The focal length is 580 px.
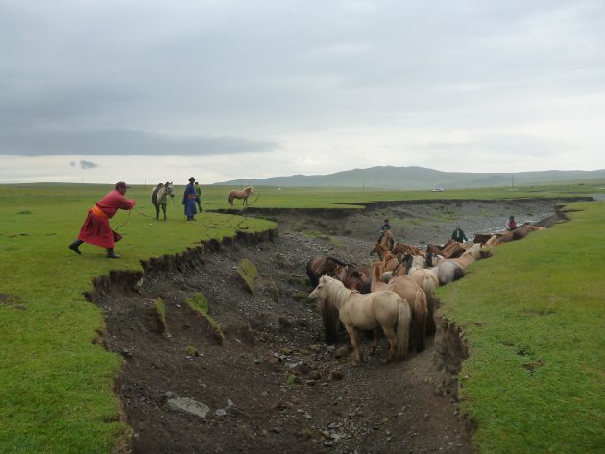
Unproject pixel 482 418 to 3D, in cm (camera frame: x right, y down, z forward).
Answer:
(219, 232, 702)

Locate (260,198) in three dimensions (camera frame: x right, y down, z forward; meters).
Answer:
(-4.36, -3.01, 60.47)

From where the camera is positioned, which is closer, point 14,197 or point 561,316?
point 561,316

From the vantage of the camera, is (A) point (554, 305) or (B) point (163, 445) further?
(A) point (554, 305)

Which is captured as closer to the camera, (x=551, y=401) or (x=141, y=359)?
(x=551, y=401)

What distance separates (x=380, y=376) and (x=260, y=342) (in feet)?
13.8

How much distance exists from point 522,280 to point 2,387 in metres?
10.8

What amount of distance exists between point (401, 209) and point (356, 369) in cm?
3901

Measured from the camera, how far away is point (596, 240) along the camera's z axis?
19000 millimetres

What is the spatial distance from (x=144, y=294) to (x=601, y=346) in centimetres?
974

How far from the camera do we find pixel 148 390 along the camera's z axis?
9016 millimetres

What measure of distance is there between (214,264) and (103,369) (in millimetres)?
11539

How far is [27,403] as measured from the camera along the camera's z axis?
686 centimetres

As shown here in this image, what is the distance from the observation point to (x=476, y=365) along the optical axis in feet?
27.3

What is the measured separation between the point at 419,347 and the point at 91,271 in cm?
746

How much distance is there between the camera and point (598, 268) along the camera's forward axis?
550 inches

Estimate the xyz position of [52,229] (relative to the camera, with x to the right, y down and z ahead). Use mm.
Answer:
(-9246, 106, 21391)

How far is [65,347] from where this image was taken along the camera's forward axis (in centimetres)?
856

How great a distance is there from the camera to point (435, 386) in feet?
30.9

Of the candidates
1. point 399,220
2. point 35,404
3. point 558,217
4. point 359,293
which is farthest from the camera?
point 399,220

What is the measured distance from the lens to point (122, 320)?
1155cm

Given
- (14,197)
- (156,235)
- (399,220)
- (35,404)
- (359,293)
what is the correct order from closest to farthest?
1. (35,404)
2. (359,293)
3. (156,235)
4. (399,220)
5. (14,197)

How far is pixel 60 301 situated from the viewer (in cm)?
1077
